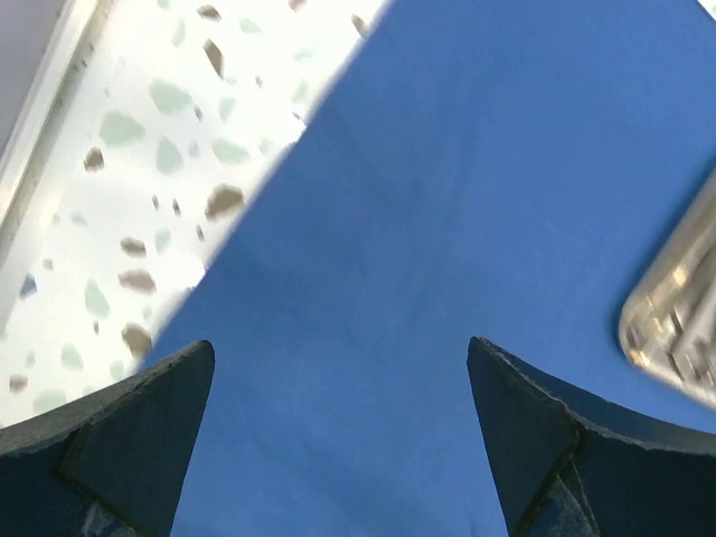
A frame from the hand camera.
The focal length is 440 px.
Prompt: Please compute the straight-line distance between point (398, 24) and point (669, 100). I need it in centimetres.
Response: ~17.2 cm

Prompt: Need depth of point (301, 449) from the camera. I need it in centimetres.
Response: ~29.5 cm

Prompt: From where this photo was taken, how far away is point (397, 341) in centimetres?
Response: ~27.8 cm

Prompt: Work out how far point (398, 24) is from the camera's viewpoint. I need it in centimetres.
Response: ~24.1 cm

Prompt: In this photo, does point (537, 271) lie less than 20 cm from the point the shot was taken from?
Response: nope

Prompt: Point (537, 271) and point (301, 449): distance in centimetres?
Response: ~19.6 cm

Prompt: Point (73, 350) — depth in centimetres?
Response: ~26.3 cm

